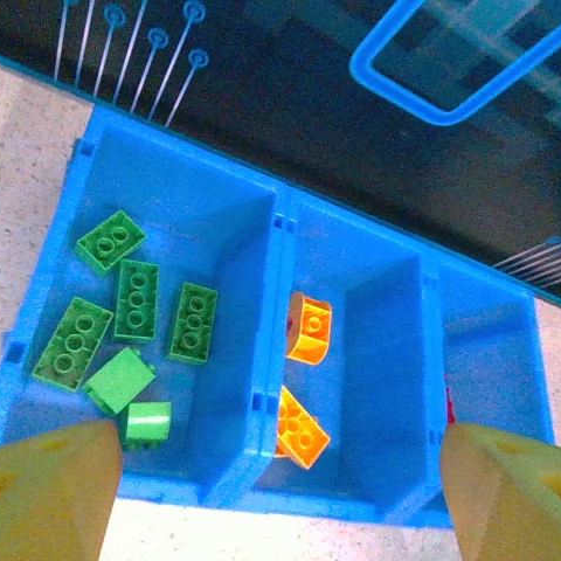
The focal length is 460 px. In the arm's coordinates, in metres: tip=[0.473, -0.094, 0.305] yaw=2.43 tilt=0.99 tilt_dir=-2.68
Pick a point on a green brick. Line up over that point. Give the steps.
Green brick: at (70, 350)
Going straight down, the gripper lands at: (72, 465)
Offset right in the image ~ -0.018 m
Offset up in the image ~ 0.077 m
Image right, in the arm's axes = (cos(yaw), sin(yaw)) = (cos(2.43), sin(2.43)) = (-0.757, 0.653)
Image up, in the arm's axes = (-sin(yaw), cos(yaw)) = (-0.653, -0.757)
Move = offset right * image right + offset up * image up = -0.018 * (-0.757, 0.653) + 0.077 * (-0.653, -0.757) = (-0.037, -0.070) m
Goal = tip + move = (0.473, -0.094) + (-0.037, -0.070) = (0.436, -0.164) m
Length of the move = sqrt((-0.037)**2 + (-0.070)**2) = 0.079 m
Lined up to begin with (within 0.02 m)? 0.079 >= 0.02, so no
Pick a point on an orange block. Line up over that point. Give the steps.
Orange block: at (310, 316)
Going straight down, the gripper lands at: (72, 465)
Offset right in the image ~ 0.182 m
Offset up in the image ~ 0.135 m
Image right, in the arm's axes = (cos(yaw), sin(yaw)) = (cos(2.43), sin(2.43)) = (-0.757, 0.653)
Image up, in the arm's axes = (-sin(yaw), cos(yaw)) = (-0.653, -0.757)
Move = offset right * image right + offset up * image up = 0.182 * (-0.757, 0.653) + 0.135 * (-0.653, -0.757) = (-0.226, 0.017) m
Goal = tip + move = (0.473, -0.094) + (-0.226, 0.017) = (0.247, -0.077) m
Length of the move = sqrt((-0.226)**2 + 0.017**2) = 0.227 m
Lined up to begin with (within 0.02 m)? 0.227 >= 0.02, so no
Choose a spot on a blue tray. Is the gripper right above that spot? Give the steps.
Blue tray: at (424, 316)
Going straight down, the gripper lands at: (72, 465)
Offset right in the image ~ 0.248 m
Offset up in the image ~ 0.124 m
Image right, in the arm's axes = (cos(yaw), sin(yaw)) = (cos(2.43), sin(2.43)) = (-0.757, 0.653)
Image up, in the arm's axes = (-sin(yaw), cos(yaw)) = (-0.653, -0.757)
Move = offset right * image right + offset up * image up = 0.248 * (-0.757, 0.653) + 0.124 * (-0.653, -0.757) = (-0.269, 0.068) m
Goal = tip + move = (0.473, -0.094) + (-0.269, 0.068) = (0.204, -0.026) m
Length of the move = sqrt((-0.269)**2 + 0.068**2) = 0.277 m
Lined up (within 0.02 m)? 0.277 >= 0.02, so no
